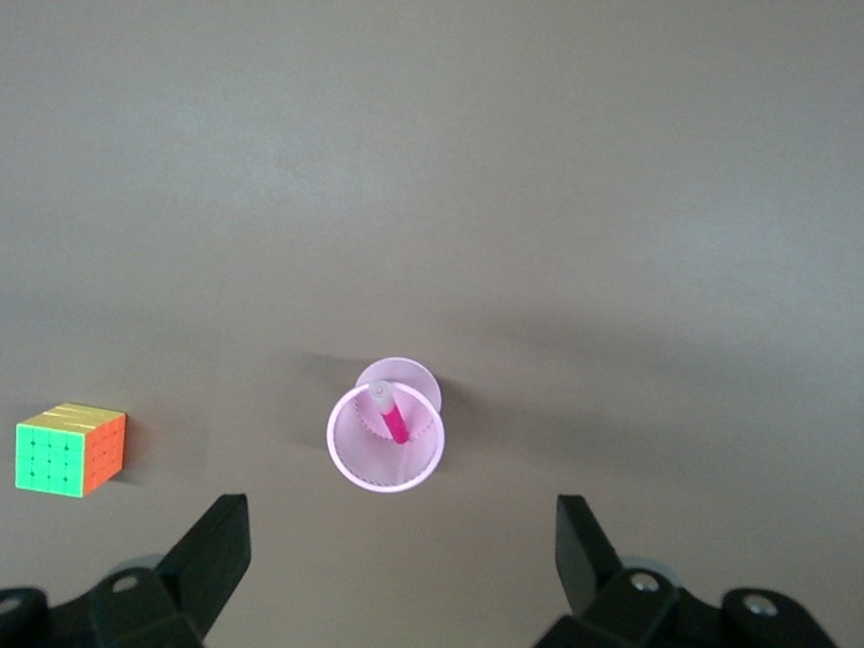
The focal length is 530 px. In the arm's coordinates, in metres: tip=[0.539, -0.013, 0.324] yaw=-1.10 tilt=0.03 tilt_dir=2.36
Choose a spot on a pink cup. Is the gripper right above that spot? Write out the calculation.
Pink cup: at (386, 443)
Spot straight below the gripper: (436, 361)
Error right in the picture ~ -0.048 m
Error up in the picture ~ -0.074 m
Picture right, in the arm's axes = (cos(yaw), sin(yaw)) = (cos(-1.10), sin(-1.10)) = (0.454, -0.891)
Picture up, in the arm's axes = (-sin(yaw), cos(yaw)) = (0.891, 0.454)
Move = error right * picture right + error up * picture up = -0.048 * (0.454, -0.891) + (-0.074) * (0.891, 0.454) = (-0.088, 0.009) m
New position = tip + move = (0.539, -0.013) + (-0.088, 0.009) = (0.451, -0.004) m
Length of the move = sqrt((-0.088)**2 + 0.009**2) = 0.088 m
Lined up (within 0.02 m)? 0.088 >= 0.02, so no
